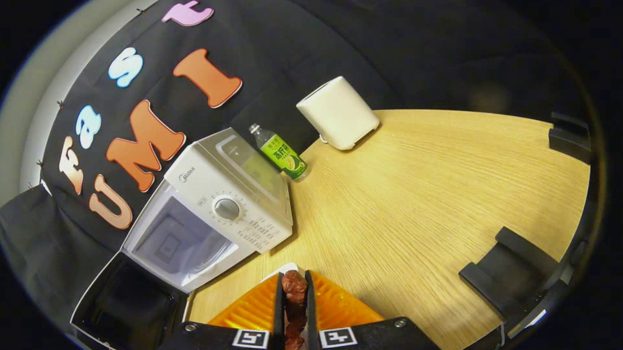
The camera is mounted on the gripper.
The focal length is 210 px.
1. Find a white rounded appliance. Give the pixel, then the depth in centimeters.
column 338, row 111, 42.5 centimeters
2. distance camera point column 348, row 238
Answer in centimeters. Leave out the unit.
27.6
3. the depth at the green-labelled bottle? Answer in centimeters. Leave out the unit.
51.8
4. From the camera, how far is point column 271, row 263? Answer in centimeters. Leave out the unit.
33.6
